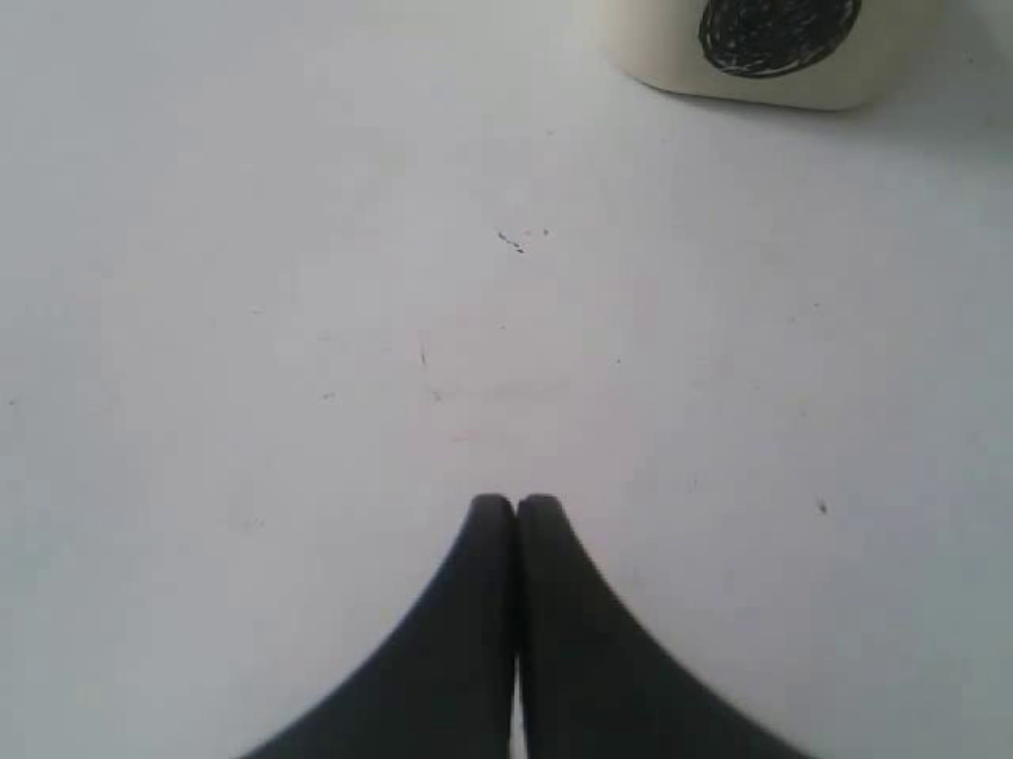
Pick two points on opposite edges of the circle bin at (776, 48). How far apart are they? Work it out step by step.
Real size ≈ 14.7 cm
Edge pixels: (611, 55), (917, 55)
Apparent size = 917 − 611 = 306 px
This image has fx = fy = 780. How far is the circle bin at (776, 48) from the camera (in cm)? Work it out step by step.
Depth = focal length × real size / apparent size = 780 × 14.7 / 306 = 37.5 cm
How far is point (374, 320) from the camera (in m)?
0.283
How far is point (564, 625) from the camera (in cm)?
8.1
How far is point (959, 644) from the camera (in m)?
0.234
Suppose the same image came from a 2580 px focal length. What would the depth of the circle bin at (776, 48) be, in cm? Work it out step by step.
Depth = focal length × real size / apparent size = 2580 × 14.7 / 306 = 123.9 cm
